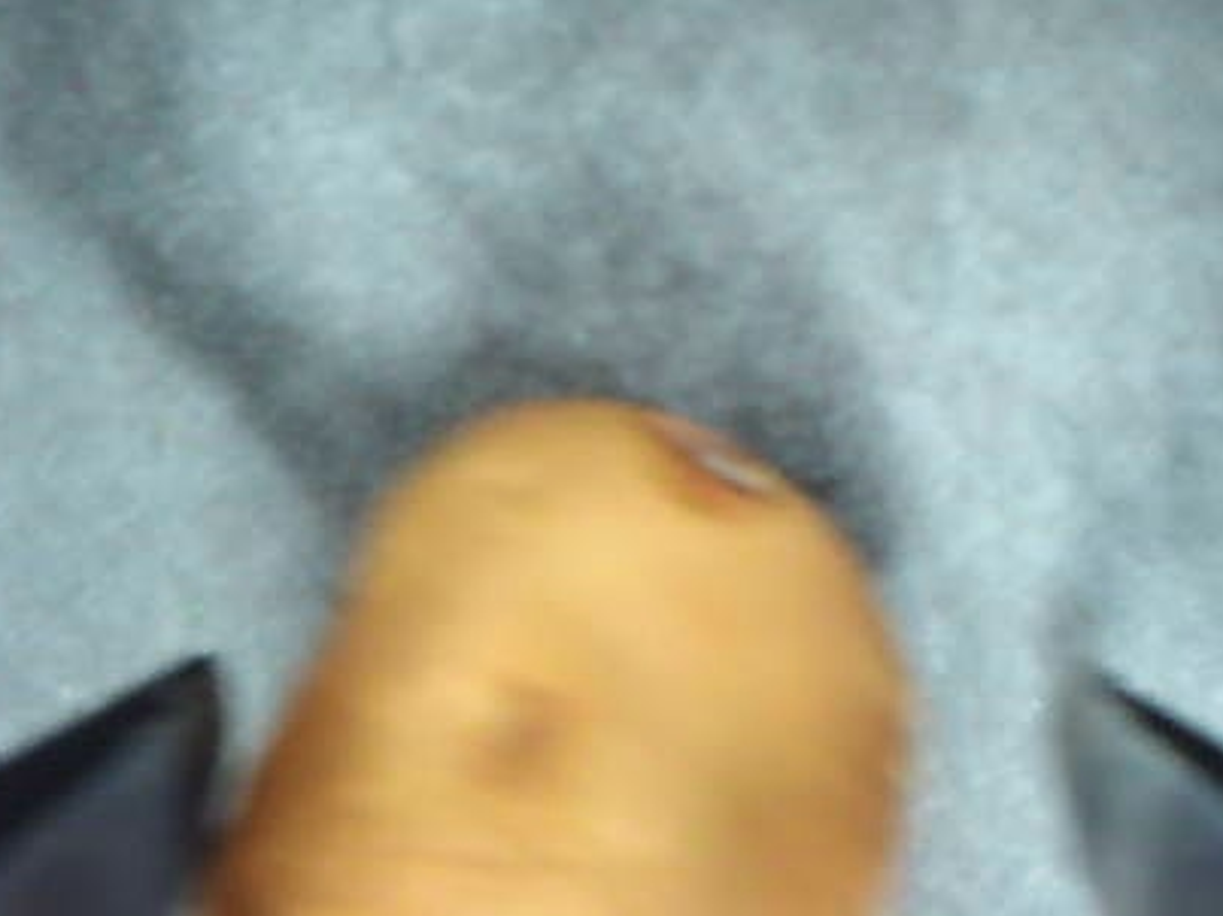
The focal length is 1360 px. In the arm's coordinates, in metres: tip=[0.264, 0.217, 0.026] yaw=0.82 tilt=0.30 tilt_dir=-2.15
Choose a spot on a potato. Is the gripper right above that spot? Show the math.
Potato: pixel (562, 762)
Going straight down, the gripper lands at: (663, 690)
Error right in the picture ≈ 0.000 m
Error up in the picture ≈ 0.013 m, after correcting for the viewing angle (in raw pixels, the point is below the landing spot)
Picture right, in the arm's axes = (cos(yaw), sin(yaw)) = (cos(0.82), sin(0.82)) = (0.682, 0.731)
Picture up, in the arm's axes = (-sin(yaw), cos(yaw)) = (-0.731, 0.682)
Move = error right × picture right + error up × picture up = 0.000 × (0.682, 0.731) + 0.013 × (-0.731, 0.682) = (-0.010, 0.009) m
Target = tip + move = (0.264, 0.217) + (-0.010, 0.009) = (0.254, 0.226) m
Length of the move = √((-0.010)² + 0.009²) = 0.013 m
Lined up (within 0.02 m)? 0.013 < 0.02, so yes
